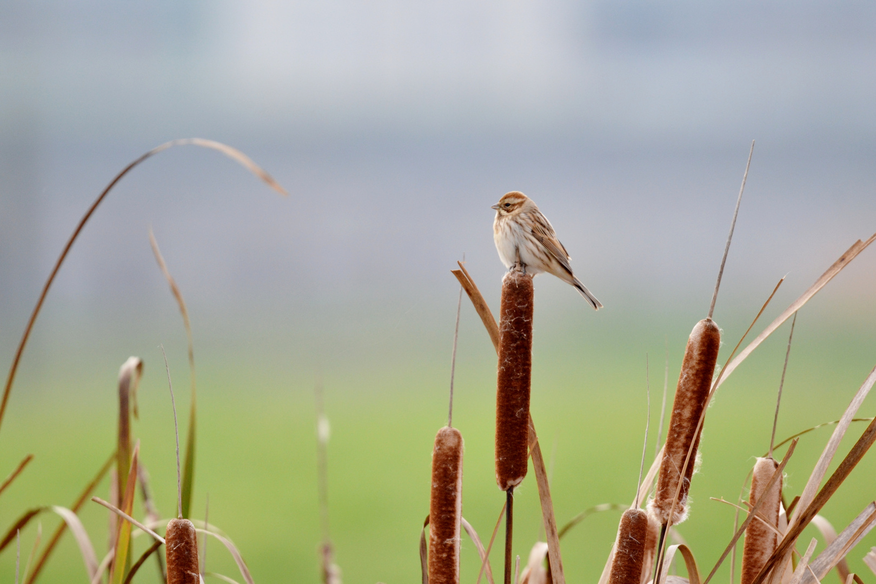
Q: what depth is the spot at pixel (515, 463) at
Give it in m. A rough figure will do. Tell me briefly.
A: Roughly 0.92 m.
Q: How far from the camera would you say the spot at pixel (706, 344) is in m? A rough figure will do. Tell me briefly.
A: Maybe 0.84 m.
Q: Camera distance of the thin dark stalk seen at (730, 234) in m? A rough figure will do. Answer in a sentence.
A: It's 0.79 m away.
Q: I'd like to know the distance between the fluffy cattail seed seen at (513, 380) and the thin dark stalk seen at (730, 234). Give it in m. A rough figure will do. Answer in a sentence.
A: My estimate is 0.25 m.
Q: What is the direct line distance between the spot at pixel (515, 463) and the spot at pixel (706, 344) in m? A rough figure will do. Answer in a sentence.
A: The distance is about 0.22 m.
Q: i need the depth for the fluffy cattail seed seen at (513, 380)
Give it in m. A rough figure will do. Answer in a sentence.
A: That's 0.91 m.
Q: Straight-line distance, the spot at pixel (519, 353) to the spot at pixel (703, 363) in m? A rough figure will do. Tell me briefly.
A: Somewhere around 0.17 m.
Q: Find the distance between the spot at pixel (519, 353) and the camera. Give it in m. A rough figure will do. Tell me briefly.
A: 0.91 m, roughly.
